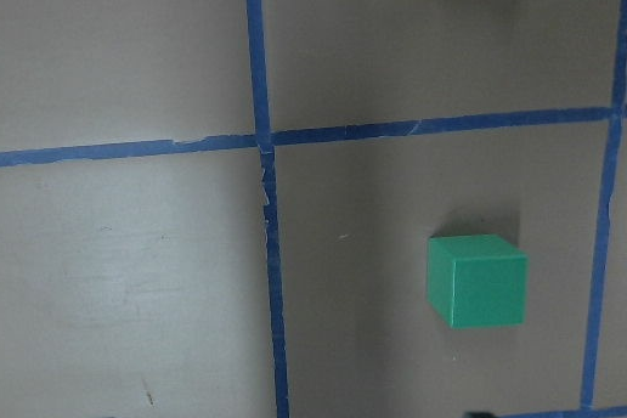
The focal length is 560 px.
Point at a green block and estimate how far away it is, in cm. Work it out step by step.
Pixel: (476, 272)
Endpoints: (428, 281), (525, 281)
Apparent span = 525 - 428 = 97 px
True span ≈ 6.3 cm
Depth = focal length * true span / apparent span = 560 * 6.3 / 97 = 36.4 cm
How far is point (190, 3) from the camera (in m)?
0.363
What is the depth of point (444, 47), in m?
0.372
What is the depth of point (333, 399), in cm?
44.1
